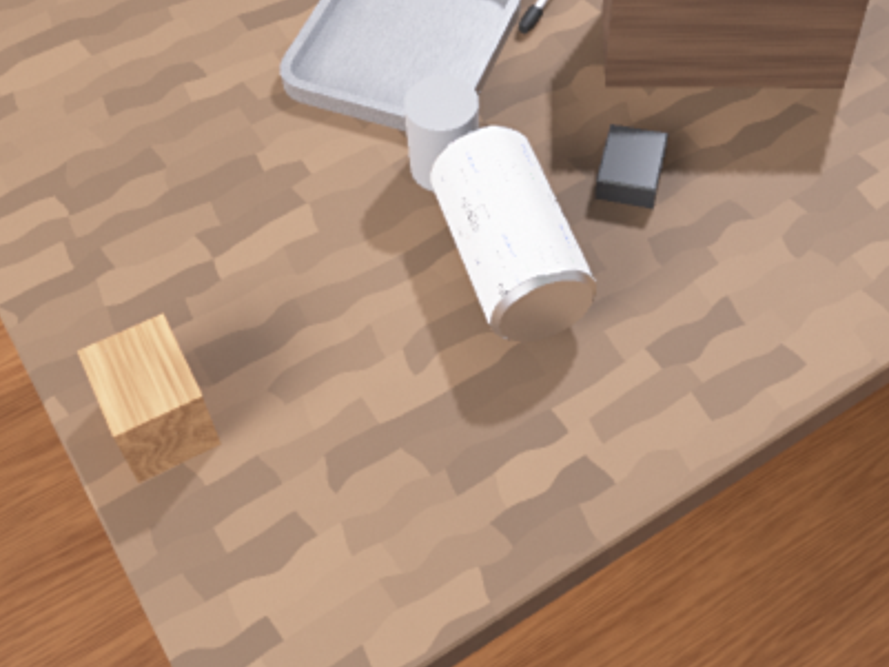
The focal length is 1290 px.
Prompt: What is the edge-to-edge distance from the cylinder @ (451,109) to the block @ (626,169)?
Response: 79 mm

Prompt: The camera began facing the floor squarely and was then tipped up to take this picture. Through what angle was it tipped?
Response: 32°

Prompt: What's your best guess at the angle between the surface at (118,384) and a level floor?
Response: 0°

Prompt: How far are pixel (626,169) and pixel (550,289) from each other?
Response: 131 mm

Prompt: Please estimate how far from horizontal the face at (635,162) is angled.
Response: 0°

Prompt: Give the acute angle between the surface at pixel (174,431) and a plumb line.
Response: 0°

